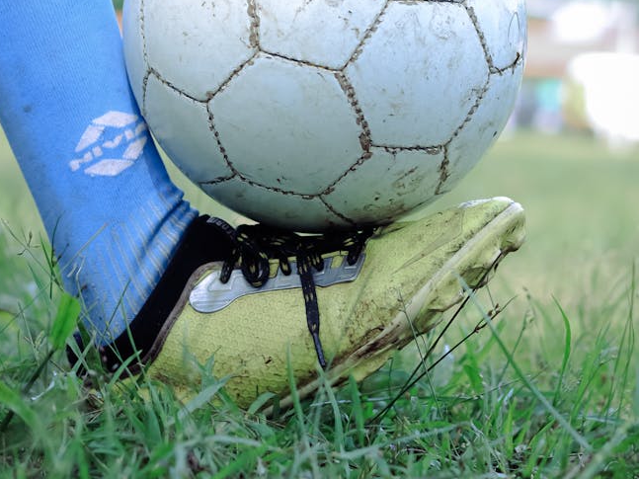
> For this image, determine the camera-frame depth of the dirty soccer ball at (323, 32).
Roughly 822 mm from the viewpoint.
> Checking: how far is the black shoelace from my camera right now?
Approximately 861 mm.
